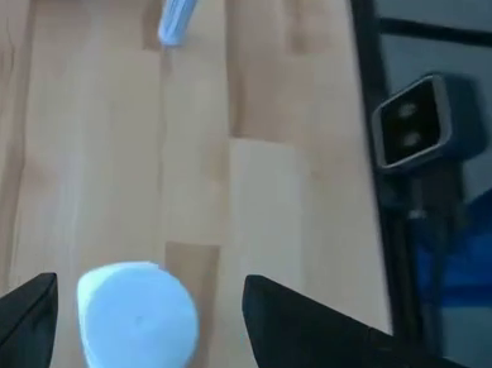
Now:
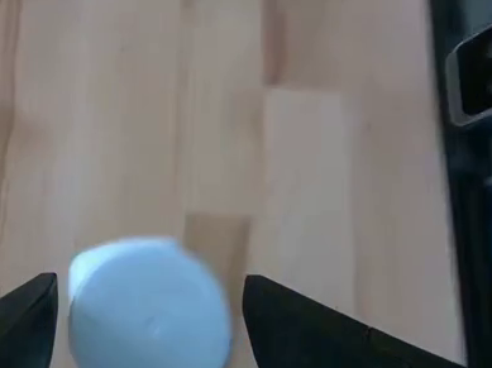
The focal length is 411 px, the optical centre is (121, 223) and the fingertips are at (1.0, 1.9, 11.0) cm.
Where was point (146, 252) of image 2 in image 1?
[139, 271]
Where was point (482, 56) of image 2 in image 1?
[396, 117]
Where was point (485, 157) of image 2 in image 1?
[406, 194]
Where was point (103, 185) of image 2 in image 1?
[98, 218]
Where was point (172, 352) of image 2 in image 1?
[153, 345]
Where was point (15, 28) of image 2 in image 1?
[26, 89]
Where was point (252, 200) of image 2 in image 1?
[219, 231]
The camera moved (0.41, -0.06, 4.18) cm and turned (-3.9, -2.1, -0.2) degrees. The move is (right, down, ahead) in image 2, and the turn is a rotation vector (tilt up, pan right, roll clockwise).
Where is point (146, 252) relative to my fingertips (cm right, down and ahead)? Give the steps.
Same point in image 1: (139, 271)
Lens distortion: small
With the camera's turn undone = (139, 271) rotated by (3.9, 2.1, 0.2) degrees = (154, 243)
Shift in y = 243 − 252 = -9 px, too small to triangulate
Estimated depth ≈ 9.8 cm
Right of the camera = (x − centre x) × depth ÷ focal length = (146 − 121) × 9.8 ÷ 411 = 0.6 cm
Down from the camera = (y − centre y) × depth ÷ focal length = (252 − 223) × 9.8 ÷ 411 = 0.7 cm
Offset = (right, down, depth) − fingertips = (0.6, 0.7, 9.8) − (1.0, 1.9, 11.0) = (-0.4, -1.2, -1.2) cm
Between the fingers? maybe
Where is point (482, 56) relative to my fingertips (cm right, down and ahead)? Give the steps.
Same point in image 1: (396, 117)
Lens distortion: small
With the camera's turn undone = (396, 117) rotated by (3.9, 2.1, 0.2) degrees = (425, 84)
Shift in x = 425 − 482 = -57 px
Pixels from centre = 425 − 121 = 304 px
Depth = (focal length × move right − pixels from centre × move ahead) ÷ shift = (411 × 0.41 − 304 × 4.18) ÷ (-57) = (168.51 − 1270.72) ÷ (-57) = -1102.21 ÷ (-57) = 19.3 cm
Right of the camera ≈ 17.2 cm
Down from the camera ≈ -8.0 cm
Offset = (right, down, depth) − fingertips = (17.2, -8.0, 19.3) − (1.0, 1.9, 11.0) = (16.2, -9.9, 8.3) cm
Between the fingers? no
